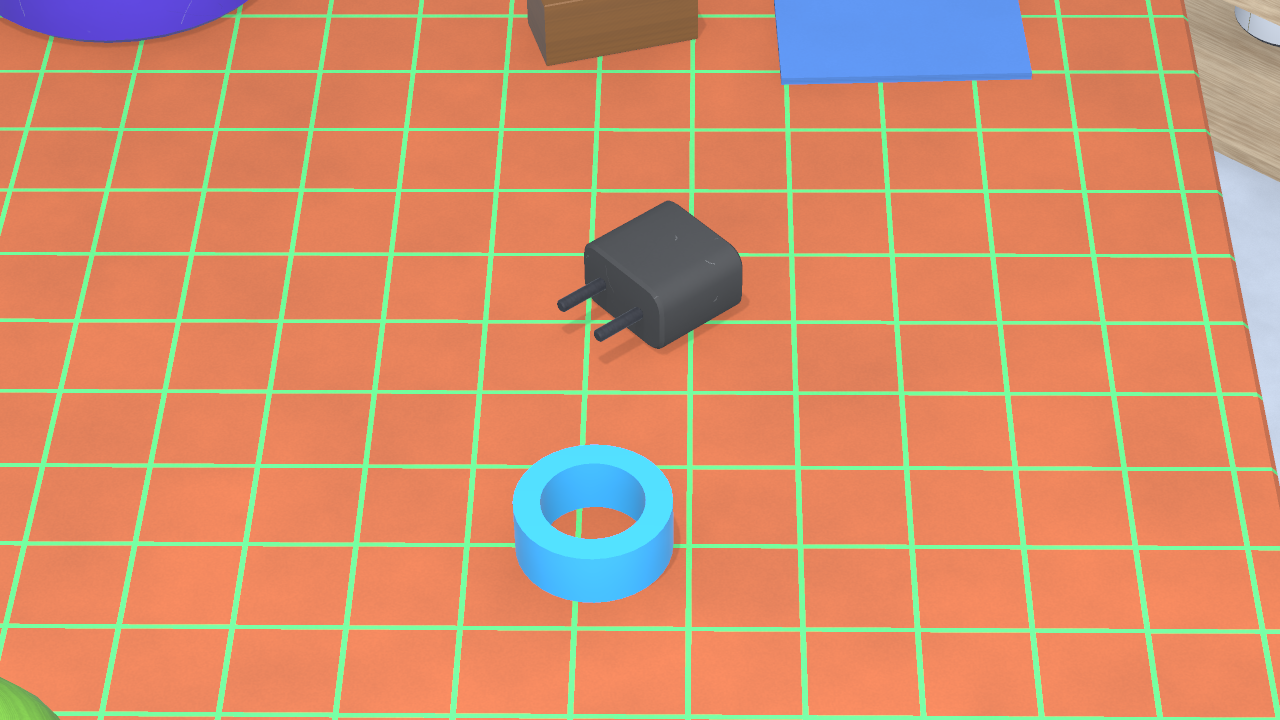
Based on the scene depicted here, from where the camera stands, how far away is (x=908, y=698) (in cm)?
86.3

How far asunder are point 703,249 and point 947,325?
0.279 ft

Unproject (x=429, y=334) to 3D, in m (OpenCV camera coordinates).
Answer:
(-0.070, -0.008, 0.981)

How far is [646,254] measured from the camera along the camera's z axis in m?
0.97

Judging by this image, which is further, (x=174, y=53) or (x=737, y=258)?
(x=174, y=53)

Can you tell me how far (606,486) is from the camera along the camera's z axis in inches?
36.03

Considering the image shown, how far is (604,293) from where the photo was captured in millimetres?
982

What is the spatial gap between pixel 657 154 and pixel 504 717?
0.861 feet

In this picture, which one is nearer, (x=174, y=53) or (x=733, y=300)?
(x=733, y=300)

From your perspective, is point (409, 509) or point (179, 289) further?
point (179, 289)

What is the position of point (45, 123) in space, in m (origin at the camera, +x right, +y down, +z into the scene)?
(-0.213, -0.085, 1.066)

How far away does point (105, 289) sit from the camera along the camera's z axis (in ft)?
3.28

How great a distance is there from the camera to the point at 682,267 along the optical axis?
38.00 inches

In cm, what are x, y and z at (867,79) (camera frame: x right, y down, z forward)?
(8.2, -10.2, 107.7)

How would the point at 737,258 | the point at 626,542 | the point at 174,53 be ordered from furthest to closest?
1. the point at 174,53
2. the point at 737,258
3. the point at 626,542

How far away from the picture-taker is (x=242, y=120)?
106.6cm

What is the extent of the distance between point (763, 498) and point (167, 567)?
0.18m

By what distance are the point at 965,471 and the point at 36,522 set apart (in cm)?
29.0

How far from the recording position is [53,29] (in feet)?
3.60

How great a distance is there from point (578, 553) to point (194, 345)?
17.3cm

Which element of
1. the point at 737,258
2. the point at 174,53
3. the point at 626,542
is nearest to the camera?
the point at 626,542

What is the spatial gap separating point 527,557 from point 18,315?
0.21 meters

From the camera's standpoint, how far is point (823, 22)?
1.10 m
